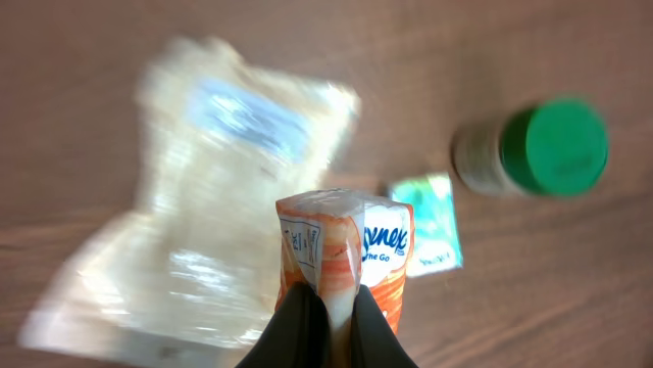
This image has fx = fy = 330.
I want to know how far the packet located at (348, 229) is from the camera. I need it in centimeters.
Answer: 8.3 centimeters.
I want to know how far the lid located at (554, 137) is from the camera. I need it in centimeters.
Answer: 21.3 centimeters.
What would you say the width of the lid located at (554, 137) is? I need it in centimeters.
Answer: 7.0 centimeters.
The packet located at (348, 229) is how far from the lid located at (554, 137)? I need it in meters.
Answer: 0.197 meters.
